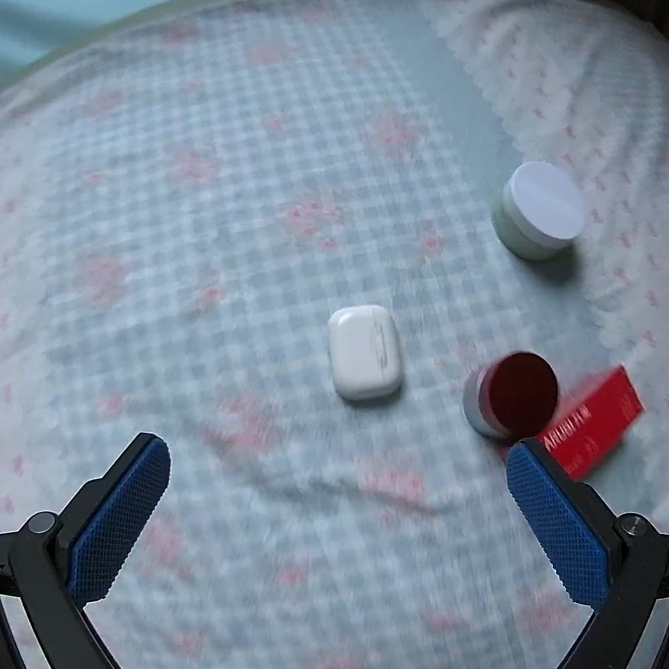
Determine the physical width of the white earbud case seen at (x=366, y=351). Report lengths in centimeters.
4.5 cm

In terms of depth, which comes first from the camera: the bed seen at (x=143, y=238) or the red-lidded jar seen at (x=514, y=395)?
the red-lidded jar

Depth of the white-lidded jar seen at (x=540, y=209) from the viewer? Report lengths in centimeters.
25.7 cm

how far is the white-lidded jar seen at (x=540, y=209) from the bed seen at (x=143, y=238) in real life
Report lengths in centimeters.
29.5 cm

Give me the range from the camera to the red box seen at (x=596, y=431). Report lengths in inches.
8.6 in

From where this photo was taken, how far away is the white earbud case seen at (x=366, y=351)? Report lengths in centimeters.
24.8 cm

